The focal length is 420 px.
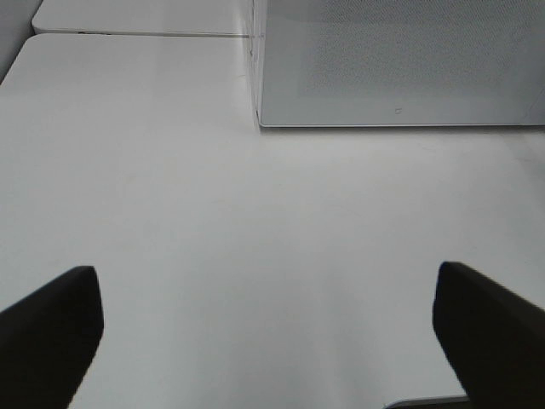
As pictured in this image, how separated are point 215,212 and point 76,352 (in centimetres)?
33.8

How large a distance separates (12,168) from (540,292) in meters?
0.557

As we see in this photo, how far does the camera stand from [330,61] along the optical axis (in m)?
0.450

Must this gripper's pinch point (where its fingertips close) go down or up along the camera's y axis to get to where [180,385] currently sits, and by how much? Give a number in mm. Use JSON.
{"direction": "down", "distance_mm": 123}

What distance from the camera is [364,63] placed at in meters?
0.457

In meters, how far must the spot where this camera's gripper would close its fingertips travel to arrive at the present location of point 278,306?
0.266

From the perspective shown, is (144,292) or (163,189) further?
(163,189)

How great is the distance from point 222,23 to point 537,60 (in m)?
0.462

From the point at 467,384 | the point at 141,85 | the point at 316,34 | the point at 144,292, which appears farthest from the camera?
the point at 141,85

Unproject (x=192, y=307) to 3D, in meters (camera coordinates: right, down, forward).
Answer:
(-0.069, 0.107, 0.372)

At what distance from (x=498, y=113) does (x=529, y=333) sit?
0.510m

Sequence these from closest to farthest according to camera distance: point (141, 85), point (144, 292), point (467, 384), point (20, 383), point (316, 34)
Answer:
point (20, 383)
point (467, 384)
point (144, 292)
point (316, 34)
point (141, 85)

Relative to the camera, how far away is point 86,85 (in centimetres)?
57.9

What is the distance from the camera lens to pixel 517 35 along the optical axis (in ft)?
1.457

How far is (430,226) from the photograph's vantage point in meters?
0.439

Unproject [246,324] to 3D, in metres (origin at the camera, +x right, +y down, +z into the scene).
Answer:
(-0.021, 0.119, 0.364)

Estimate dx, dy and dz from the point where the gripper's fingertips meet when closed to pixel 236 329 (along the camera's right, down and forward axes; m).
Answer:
(-0.030, 0.091, 0.240)

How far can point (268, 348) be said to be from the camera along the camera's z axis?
0.351 metres

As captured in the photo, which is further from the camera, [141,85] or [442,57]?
[141,85]

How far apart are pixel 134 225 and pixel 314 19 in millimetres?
273

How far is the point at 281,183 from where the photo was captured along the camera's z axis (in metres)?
0.473

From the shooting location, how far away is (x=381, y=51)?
44.7 centimetres

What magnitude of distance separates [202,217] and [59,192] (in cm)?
15.8

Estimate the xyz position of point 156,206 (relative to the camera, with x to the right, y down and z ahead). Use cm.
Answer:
(-12.1, 2.2, 44.5)

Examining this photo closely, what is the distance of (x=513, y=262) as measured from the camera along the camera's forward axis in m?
0.415

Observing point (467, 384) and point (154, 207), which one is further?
point (154, 207)

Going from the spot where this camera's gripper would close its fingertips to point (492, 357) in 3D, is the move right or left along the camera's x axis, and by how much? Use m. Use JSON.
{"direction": "right", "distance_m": 0.050}
